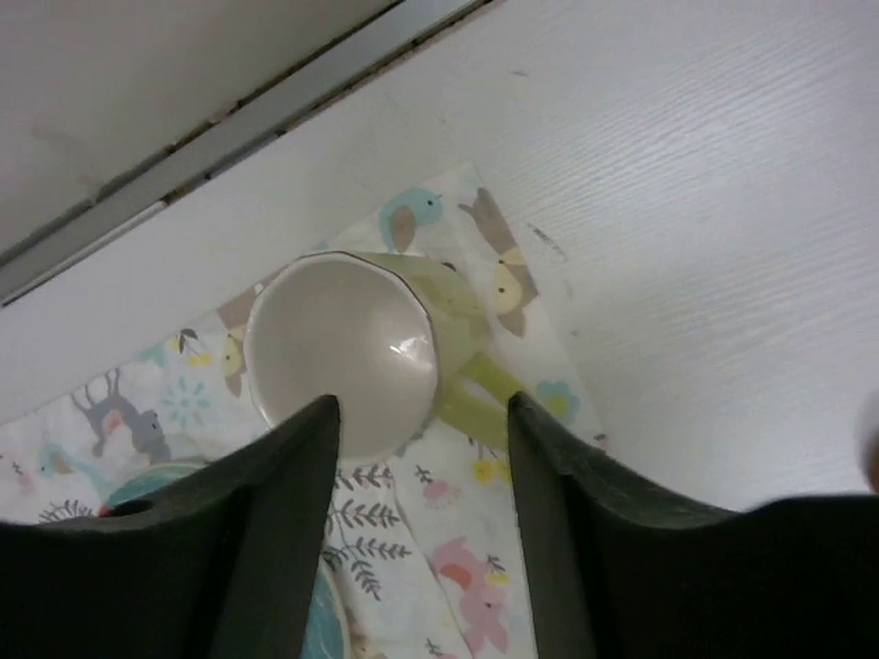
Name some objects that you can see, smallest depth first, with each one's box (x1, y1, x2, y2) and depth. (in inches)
1. pale green mug: [244, 251, 523, 465]; 8.0 in
2. animal print placemat: [0, 165, 603, 659]; 13.0 in

